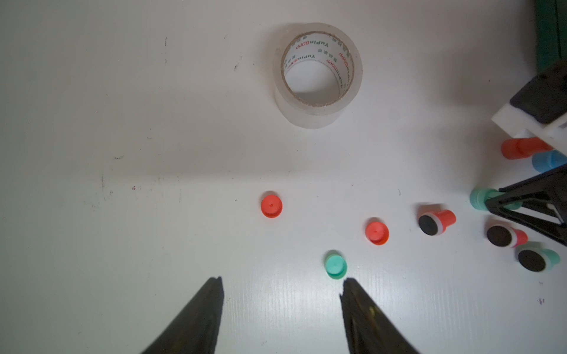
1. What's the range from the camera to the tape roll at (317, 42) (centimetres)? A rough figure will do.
23 cm
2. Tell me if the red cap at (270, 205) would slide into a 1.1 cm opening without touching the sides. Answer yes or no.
no
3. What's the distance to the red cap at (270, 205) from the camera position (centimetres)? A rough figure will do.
24 cm
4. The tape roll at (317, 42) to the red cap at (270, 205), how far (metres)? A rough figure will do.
0.19 m
